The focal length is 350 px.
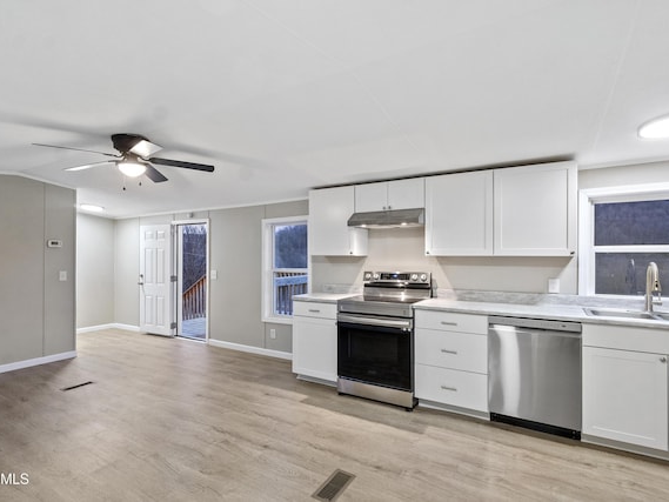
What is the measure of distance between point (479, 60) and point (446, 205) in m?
1.88

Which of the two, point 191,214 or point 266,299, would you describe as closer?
point 266,299

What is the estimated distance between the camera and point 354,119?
237 centimetres

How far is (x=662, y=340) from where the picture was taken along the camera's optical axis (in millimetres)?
2292

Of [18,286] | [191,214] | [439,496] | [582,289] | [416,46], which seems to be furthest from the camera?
[191,214]

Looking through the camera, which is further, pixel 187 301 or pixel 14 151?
pixel 187 301

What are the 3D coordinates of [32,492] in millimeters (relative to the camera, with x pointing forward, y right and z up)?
(2119, -1801, -1440)

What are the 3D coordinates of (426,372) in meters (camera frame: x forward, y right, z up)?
(3.16, 0.85, -1.11)

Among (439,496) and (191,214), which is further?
(191,214)

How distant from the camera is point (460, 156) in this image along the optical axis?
3.01m

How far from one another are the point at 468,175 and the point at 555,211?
0.81 metres

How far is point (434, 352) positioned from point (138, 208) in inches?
215

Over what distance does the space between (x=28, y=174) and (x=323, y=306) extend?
4139 mm

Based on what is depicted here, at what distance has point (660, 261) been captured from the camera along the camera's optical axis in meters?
2.93

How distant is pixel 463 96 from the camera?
1.99 metres

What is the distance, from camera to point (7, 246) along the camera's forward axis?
14.5ft

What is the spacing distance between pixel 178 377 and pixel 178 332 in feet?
7.91

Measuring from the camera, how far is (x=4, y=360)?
438 centimetres

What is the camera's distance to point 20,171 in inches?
172

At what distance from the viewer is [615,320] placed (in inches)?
95.9

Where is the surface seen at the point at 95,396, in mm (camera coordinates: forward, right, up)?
(3543, -2390, -1464)

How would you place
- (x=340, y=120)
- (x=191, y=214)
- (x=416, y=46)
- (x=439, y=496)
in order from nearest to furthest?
(x=416, y=46), (x=439, y=496), (x=340, y=120), (x=191, y=214)

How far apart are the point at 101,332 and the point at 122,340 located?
1.03m
